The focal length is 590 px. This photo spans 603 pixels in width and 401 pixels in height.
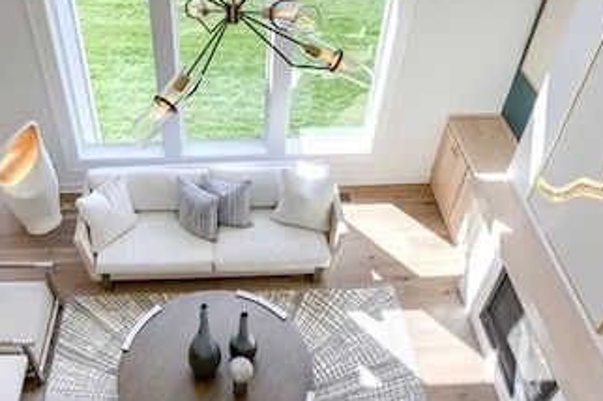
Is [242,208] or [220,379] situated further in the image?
[242,208]

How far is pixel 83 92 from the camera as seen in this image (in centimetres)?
506

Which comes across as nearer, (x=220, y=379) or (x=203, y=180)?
(x=220, y=379)

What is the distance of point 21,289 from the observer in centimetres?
423

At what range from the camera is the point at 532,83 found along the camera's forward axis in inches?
194

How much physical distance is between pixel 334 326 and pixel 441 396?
0.88 meters

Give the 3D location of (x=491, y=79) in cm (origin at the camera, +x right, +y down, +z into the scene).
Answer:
(157, -103, 521)

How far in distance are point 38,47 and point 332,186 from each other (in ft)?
8.52

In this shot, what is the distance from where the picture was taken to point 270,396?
3.83 metres

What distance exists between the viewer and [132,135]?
7.08 feet

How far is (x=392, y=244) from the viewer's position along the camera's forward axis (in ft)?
17.8

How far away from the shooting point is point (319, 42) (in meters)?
2.18

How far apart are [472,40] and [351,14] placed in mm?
993

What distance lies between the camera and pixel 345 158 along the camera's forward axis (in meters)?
5.65

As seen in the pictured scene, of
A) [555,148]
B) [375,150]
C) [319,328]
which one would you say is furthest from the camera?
[375,150]

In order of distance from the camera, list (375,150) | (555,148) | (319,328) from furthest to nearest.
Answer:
(375,150)
(319,328)
(555,148)

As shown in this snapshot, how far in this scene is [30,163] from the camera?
4772mm

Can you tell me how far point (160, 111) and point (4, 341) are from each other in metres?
2.58

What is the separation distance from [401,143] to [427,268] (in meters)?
1.17

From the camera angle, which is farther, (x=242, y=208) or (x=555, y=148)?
(x=242, y=208)

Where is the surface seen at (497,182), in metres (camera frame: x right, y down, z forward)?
(1.33, -0.13, 4.33)

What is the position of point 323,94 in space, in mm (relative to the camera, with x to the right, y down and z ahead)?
(176, -968, 5414)

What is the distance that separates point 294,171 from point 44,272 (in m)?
2.20
